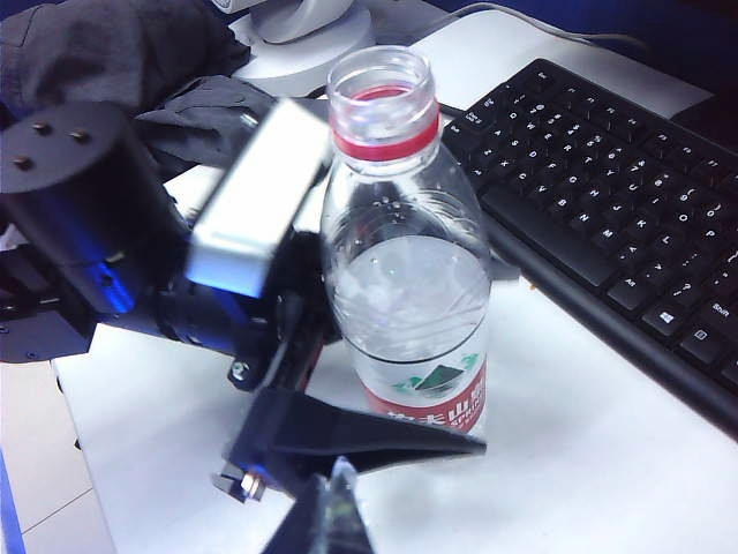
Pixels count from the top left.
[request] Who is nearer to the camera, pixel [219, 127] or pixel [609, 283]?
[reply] pixel [609, 283]
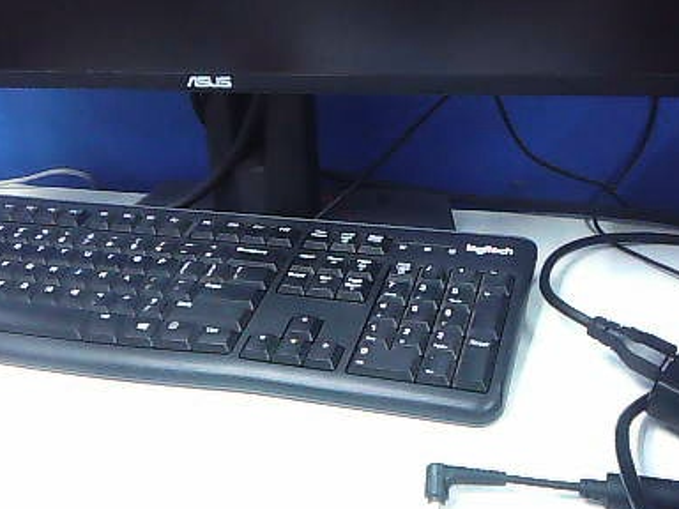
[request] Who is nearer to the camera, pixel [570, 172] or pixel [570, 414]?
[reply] pixel [570, 414]
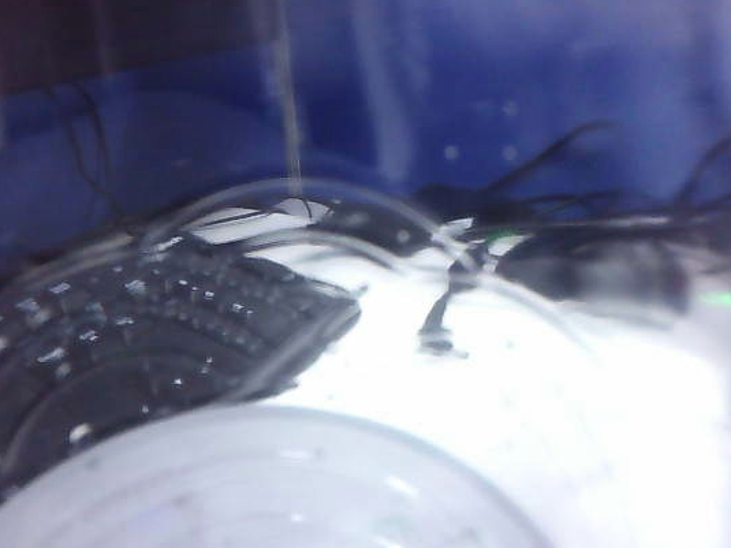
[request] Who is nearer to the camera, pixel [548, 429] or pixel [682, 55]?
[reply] pixel [548, 429]
